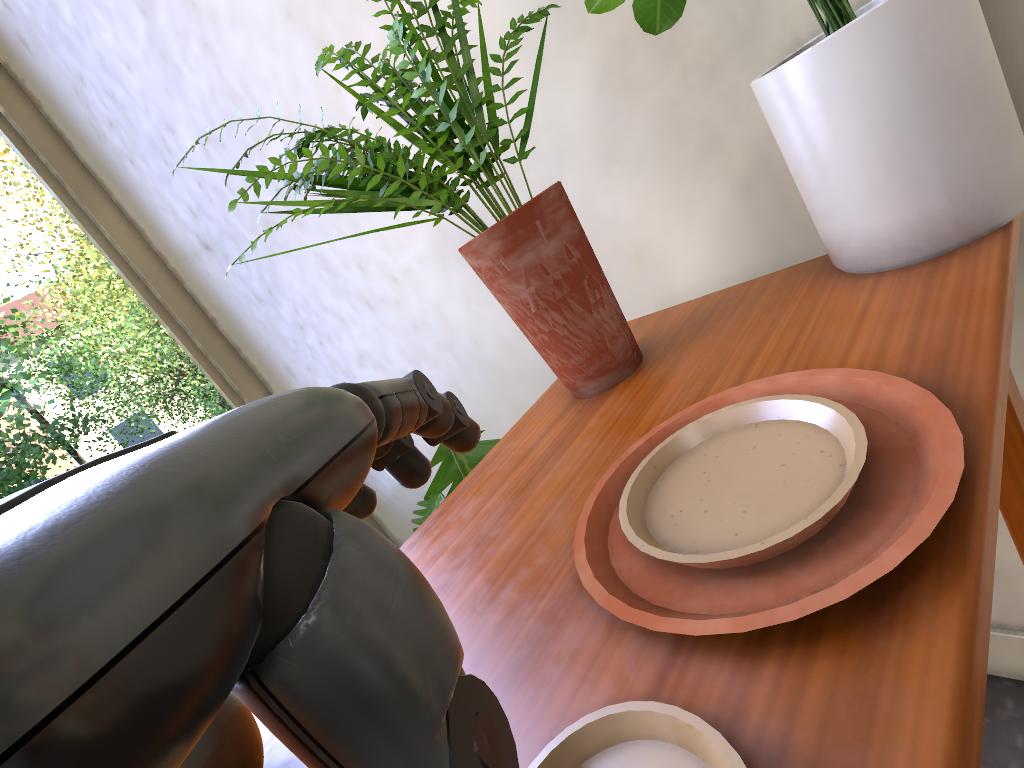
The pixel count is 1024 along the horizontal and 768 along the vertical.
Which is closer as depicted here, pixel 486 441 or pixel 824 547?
pixel 824 547

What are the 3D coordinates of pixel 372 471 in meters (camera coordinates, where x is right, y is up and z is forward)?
(-0.489, -0.307, 1.900)

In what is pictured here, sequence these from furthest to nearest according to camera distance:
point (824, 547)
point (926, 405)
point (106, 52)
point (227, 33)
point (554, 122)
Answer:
point (106, 52) > point (227, 33) > point (554, 122) > point (926, 405) > point (824, 547)

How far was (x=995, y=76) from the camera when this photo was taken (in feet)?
1.265

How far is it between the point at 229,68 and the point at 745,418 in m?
1.179

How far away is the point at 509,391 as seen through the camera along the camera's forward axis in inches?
44.72

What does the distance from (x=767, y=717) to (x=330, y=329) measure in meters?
1.403

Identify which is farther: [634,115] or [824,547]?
[634,115]

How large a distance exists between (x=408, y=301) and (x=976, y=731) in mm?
1092

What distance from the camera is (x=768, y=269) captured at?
2.184 feet

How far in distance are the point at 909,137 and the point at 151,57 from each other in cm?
145.2

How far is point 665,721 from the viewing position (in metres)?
0.215

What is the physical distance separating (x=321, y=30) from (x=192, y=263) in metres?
1.167

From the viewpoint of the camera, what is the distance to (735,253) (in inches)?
26.71

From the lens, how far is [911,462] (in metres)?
0.262

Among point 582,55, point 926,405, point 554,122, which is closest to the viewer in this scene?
point 926,405

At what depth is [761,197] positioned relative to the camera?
2.041ft

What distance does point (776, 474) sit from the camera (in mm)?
301

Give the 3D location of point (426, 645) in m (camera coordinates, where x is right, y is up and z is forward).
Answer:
(-0.013, -0.041, 0.085)

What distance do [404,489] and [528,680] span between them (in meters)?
1.583

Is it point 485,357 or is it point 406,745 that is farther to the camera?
point 485,357

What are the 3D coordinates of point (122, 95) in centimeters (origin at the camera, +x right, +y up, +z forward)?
(-98.8, 73.2, 137.3)

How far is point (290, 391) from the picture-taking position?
115 mm
